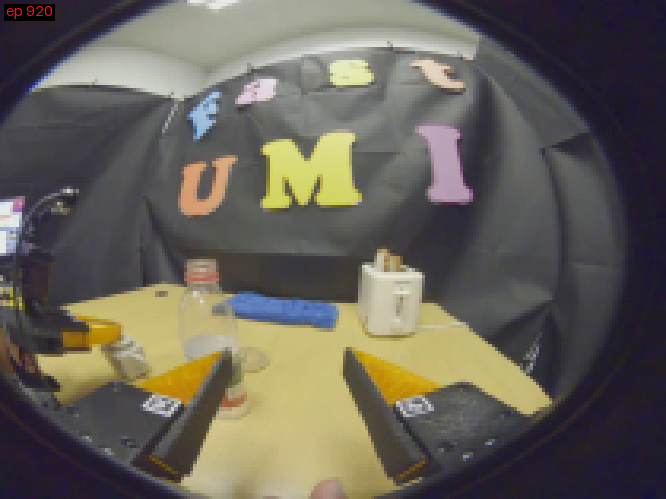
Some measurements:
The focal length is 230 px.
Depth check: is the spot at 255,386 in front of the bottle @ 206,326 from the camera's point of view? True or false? False.
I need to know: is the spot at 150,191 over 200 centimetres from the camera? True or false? False.
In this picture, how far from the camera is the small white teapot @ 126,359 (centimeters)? I'd say 17.0 centimetres.
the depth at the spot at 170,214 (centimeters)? Around 86.6 centimetres.
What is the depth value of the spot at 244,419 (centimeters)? The spot at 244,419 sits about 17.8 centimetres away.
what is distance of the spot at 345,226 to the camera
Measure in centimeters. Somewhere near 68.5 centimetres.
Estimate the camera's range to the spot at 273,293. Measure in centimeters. Approximately 75.8 centimetres.
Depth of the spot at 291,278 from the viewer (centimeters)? The spot at 291,278 sits about 73.4 centimetres away.
